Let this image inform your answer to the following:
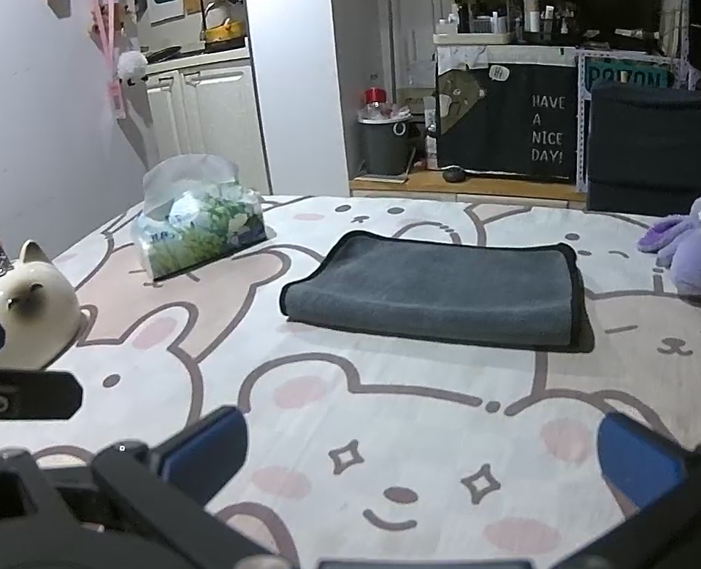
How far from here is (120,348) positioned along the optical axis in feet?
1.876

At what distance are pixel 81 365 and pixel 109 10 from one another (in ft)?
3.346

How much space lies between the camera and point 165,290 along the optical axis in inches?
26.69

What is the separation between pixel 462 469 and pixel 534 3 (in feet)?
6.963

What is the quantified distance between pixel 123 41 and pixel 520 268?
1.183m

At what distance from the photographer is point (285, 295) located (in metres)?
0.565

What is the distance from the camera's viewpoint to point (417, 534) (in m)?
0.329

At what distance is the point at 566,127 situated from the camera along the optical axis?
6.829 feet

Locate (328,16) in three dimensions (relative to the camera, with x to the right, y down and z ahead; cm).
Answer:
(-12.2, -115.8, 215.9)

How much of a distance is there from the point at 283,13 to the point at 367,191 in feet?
3.033

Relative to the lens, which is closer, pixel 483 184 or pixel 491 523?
pixel 491 523

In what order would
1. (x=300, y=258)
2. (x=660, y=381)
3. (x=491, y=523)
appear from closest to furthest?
(x=491, y=523) → (x=660, y=381) → (x=300, y=258)

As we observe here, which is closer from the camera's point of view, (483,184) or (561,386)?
(561,386)

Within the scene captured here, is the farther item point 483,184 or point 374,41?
point 374,41

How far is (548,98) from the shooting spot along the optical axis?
205.5 cm

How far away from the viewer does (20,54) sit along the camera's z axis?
3.205 ft

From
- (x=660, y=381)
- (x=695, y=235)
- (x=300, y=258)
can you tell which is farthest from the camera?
(x=300, y=258)

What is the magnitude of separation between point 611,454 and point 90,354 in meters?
0.575

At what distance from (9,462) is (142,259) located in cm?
68.1

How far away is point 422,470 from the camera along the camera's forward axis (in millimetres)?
377

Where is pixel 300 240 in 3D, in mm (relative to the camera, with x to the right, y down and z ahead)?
(-70, -61, 758)

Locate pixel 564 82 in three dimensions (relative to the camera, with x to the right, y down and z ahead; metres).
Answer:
(0.850, -0.833, 1.987)

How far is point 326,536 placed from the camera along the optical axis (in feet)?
1.102
